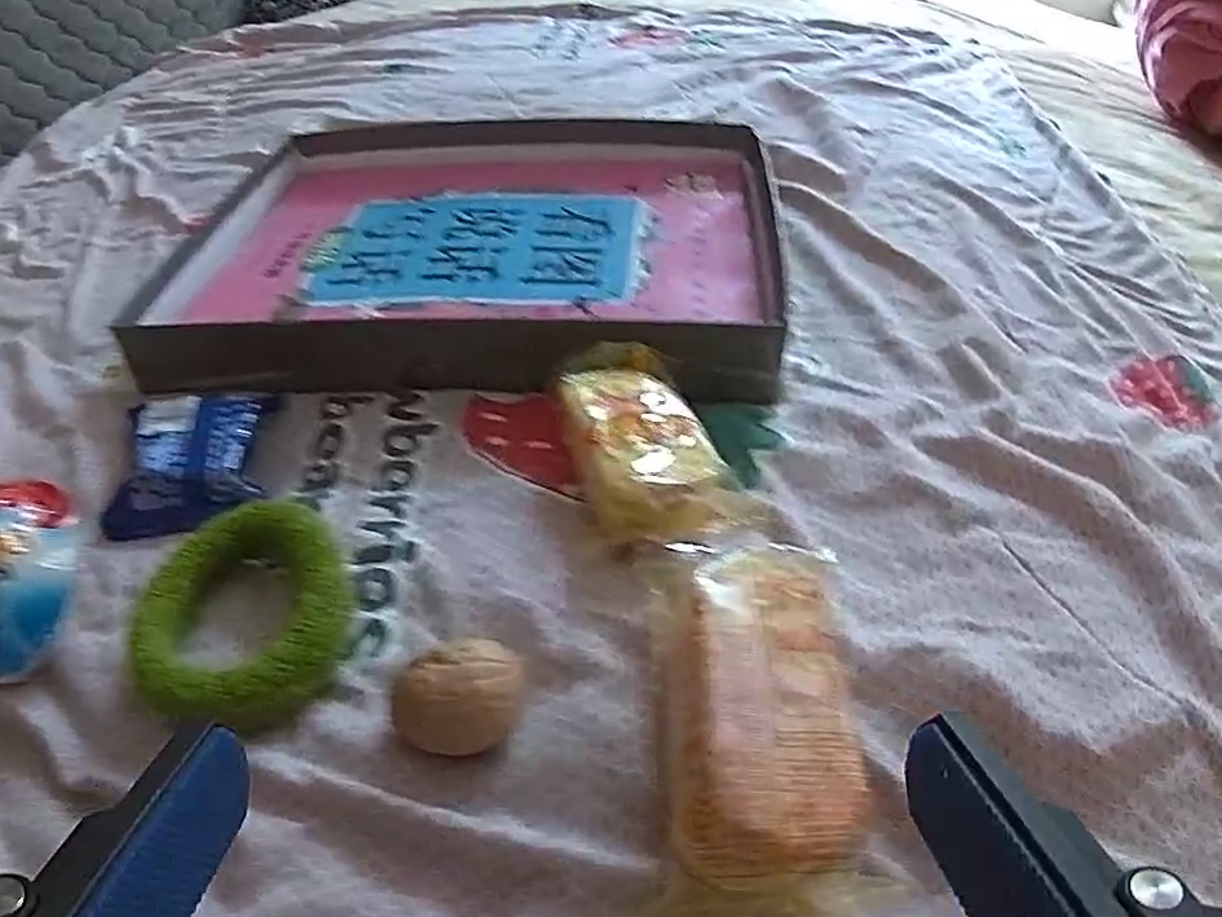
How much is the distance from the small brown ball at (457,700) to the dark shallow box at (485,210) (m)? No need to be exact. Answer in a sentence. The distance is about 0.32 m.
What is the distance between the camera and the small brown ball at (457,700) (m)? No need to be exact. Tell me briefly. About 0.18 m from the camera.
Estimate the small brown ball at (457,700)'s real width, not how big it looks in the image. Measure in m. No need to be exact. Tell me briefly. About 0.03 m.
